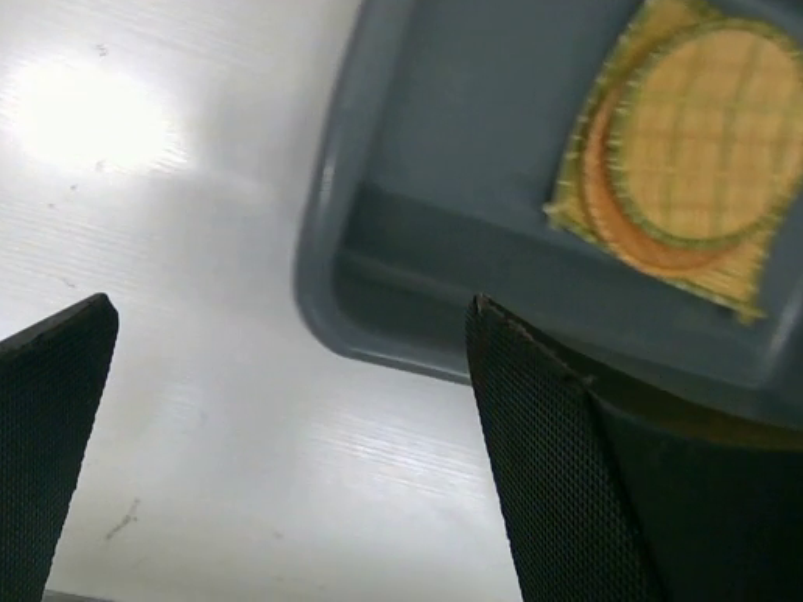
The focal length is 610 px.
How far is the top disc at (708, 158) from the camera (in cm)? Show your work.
Actual size: about 17.3 cm
Opposite edges: (708, 22), (708, 246)
Size in the image = 246 - 22 = 224 px
Distance from the camera = focal length * actual size / size in the image = 610 * 17.3 / 224 = 47.1 cm
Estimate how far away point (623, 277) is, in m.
0.51
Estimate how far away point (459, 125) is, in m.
0.47
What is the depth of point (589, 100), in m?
0.48
